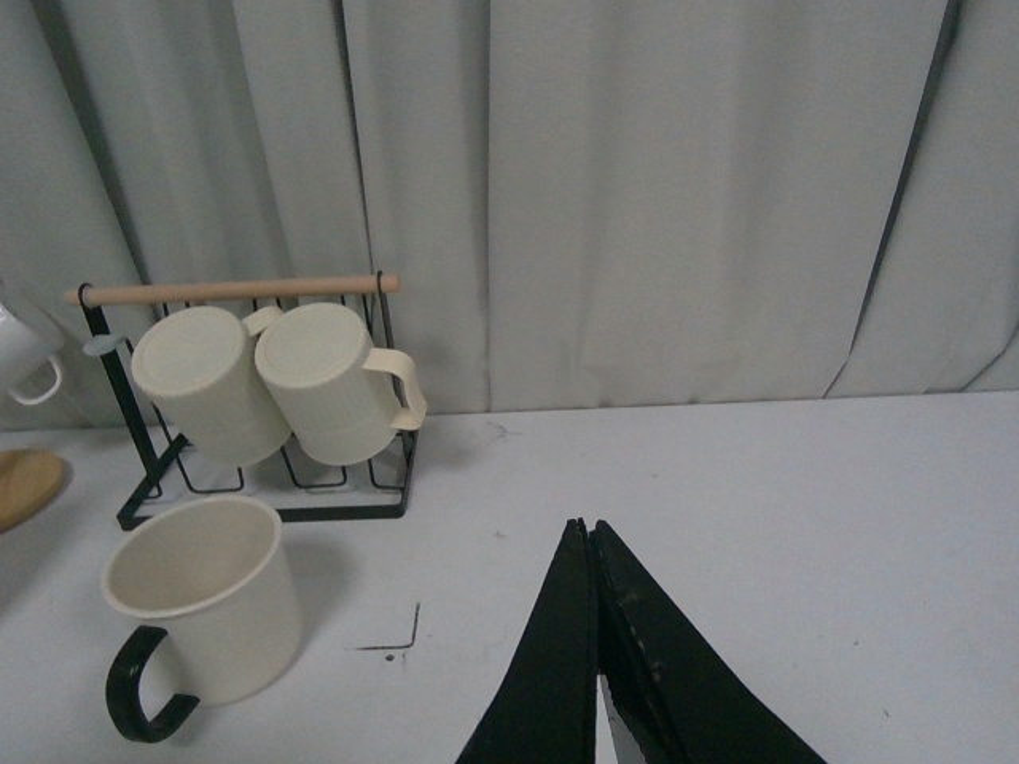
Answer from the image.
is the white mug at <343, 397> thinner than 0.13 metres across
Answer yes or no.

Yes

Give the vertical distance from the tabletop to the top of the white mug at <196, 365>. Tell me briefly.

It reaches 0.171 metres.

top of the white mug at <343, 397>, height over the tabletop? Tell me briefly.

Its top is 0.168 metres up.

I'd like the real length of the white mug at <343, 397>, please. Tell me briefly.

It measures roughly 0.116 metres.

